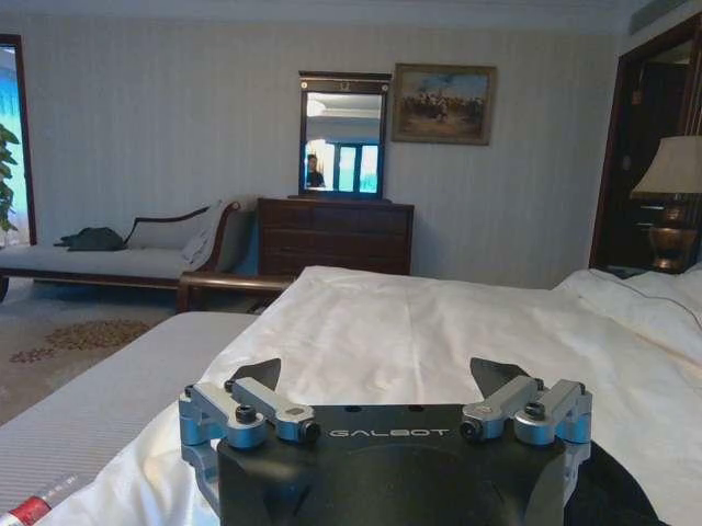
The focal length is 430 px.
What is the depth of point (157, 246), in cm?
360.7
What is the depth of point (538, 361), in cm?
89.0
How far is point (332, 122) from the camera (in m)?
3.448
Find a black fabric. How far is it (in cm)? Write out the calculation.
Location: (91, 240)
Opposite edges: (61, 240), (121, 238)
Size in pixels = sqrt((121 - 61)^2 + (240 - 238)^2) = 60 px
Real size ≈ 46.3 cm
Distance = focal length * real size / size in pixels = 430 * 46.3 / 60 = 331.8 cm
